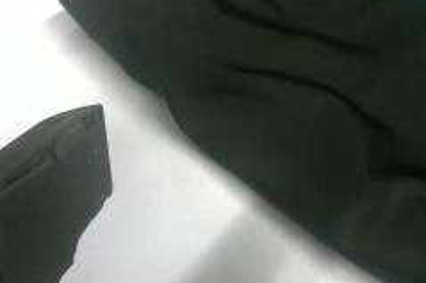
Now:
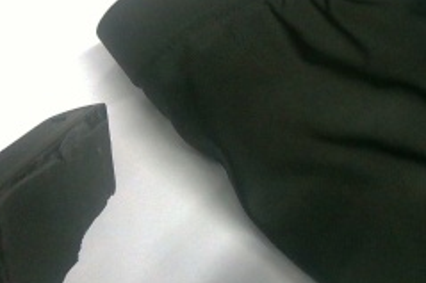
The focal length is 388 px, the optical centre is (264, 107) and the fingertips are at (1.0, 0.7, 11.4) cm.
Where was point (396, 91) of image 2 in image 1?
[303, 38]
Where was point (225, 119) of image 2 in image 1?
[160, 58]
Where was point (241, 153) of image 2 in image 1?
[175, 85]
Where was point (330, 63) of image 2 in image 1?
[247, 16]
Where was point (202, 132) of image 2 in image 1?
[145, 71]
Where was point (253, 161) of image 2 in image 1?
[183, 88]
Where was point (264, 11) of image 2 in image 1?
out of view
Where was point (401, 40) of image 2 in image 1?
out of view
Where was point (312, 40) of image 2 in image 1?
out of view
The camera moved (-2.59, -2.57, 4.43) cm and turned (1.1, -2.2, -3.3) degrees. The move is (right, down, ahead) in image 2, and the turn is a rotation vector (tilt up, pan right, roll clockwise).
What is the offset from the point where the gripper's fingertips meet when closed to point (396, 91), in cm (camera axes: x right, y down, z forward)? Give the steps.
Match in image 1: (303, 38)
Lens distortion: small
Corrected for the turn = (303, 38) rotated by (-1.1, 2.2, 3.3) degrees = (322, 48)
Disparity in x = 322 − 396 = -74 px
Pixels from centre = 322 − 264 = 58 px
Depth = (focal length × move right − pixels from centre × move ahead) / disparity = (388 × (-2.59) − 58 × 4.43) / (-74) = (-1004.92 − 256.94) / (-74) = -1261.86 / (-74) = 17.1 cm
Right of the camera = (x − centre x) × depth / focal length = (396 − 264) × 17.1 / 388 = 5.8 cm
Down from the camera = (y − centre y) × depth / focal length = (91 − 107) × 17.1 / 388 = -0.7 cm
From the fingertips = (right, down, depth) − fingertips = (5.8, -0.7, 17.1) − (1.0, 0.7, 11.4) = (4.8, -1.4, 5.7) cm
Between the fingers? no
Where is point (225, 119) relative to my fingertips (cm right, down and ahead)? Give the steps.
Match in image 1: (160, 58)
Lens distortion: small
Corrected for the turn = (160, 58) rotated by (-1.1, 2.2, 3.3) degrees = (179, 61)
Disparity in y = 61 − 119 = -58 px
Pixels from centre = 61 − 107 = -46 px
Depth = (focal length × move down − pixels from centre × move ahead) / disparity = (388 × (-2.57) − (-46) × 4.43) / (-58) = (-997.16 − (-203.78)) / (-58) = -793.38 / (-58) = 13.7 cm
Right of the camera = (x − centre x) × depth / focal length = (225 − 264) × 13.7 / 388 = -1.4 cm
Down from the camera = (y − centre y) × depth / focal length = (119 − 107) × 13.7 / 388 = 0.4 cm
From the fingertips = (right, down, depth) − fingertips = (-1.4, 0.4, 13.7) − (1.0, 0.7, 11.4) = (-2.4, -0.3, 2.3) cm
Between the fingers? no
